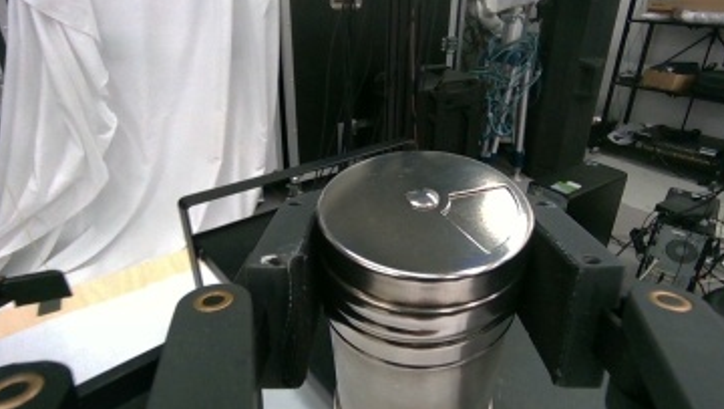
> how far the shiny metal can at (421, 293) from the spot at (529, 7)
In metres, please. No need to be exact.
2.7
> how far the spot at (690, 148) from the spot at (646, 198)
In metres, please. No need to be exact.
0.5
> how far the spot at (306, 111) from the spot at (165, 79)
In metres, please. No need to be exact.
0.6
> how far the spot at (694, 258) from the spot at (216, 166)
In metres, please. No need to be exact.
1.7
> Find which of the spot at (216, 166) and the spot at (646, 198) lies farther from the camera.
spot at (646, 198)
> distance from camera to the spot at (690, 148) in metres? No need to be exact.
2.4
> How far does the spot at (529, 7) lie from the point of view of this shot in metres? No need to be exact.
2.3
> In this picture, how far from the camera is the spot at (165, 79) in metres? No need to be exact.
1.6
